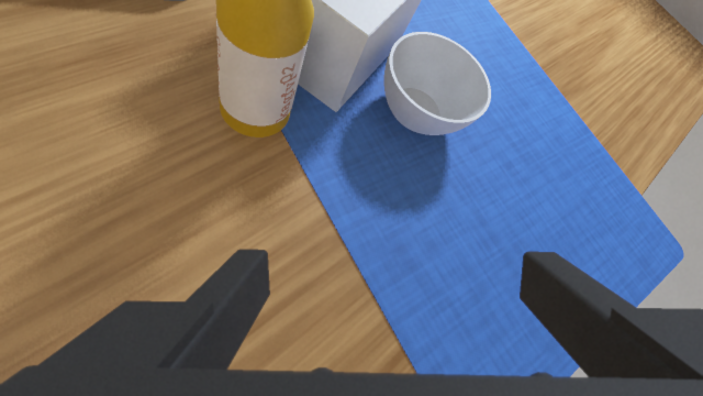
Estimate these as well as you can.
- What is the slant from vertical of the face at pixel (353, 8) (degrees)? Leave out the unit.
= 90
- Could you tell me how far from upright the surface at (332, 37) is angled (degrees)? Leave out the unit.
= 0
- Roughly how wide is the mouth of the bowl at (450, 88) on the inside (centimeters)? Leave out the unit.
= 8.2
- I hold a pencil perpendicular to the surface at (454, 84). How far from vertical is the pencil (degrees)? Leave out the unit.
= 63
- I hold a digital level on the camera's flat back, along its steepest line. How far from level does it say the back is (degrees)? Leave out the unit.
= 29
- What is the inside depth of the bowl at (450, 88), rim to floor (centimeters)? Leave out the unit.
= 4.3
